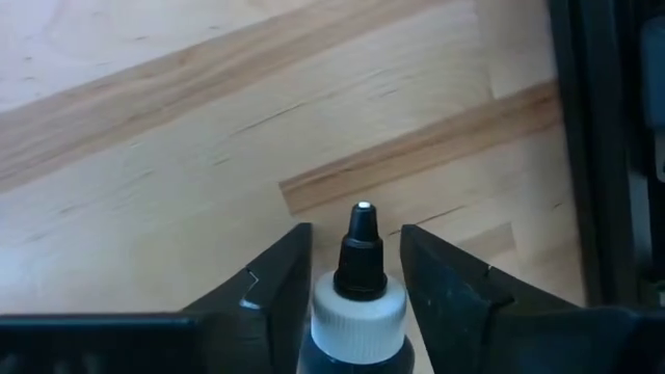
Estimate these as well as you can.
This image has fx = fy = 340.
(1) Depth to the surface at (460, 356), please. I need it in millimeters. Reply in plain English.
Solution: The surface at (460, 356) is at a depth of 69 millimeters.
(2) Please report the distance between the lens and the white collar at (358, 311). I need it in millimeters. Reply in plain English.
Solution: The distance between the lens and the white collar at (358, 311) is 86 millimeters.
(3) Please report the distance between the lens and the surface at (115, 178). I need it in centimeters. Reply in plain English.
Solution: The range from the camera to the surface at (115, 178) is 9.6 centimeters.
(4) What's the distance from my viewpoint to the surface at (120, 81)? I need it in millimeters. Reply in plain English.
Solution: The surface at (120, 81) is at a depth of 89 millimeters.
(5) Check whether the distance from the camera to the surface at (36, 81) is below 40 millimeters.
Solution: Nope
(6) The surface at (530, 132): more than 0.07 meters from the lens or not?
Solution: Yep
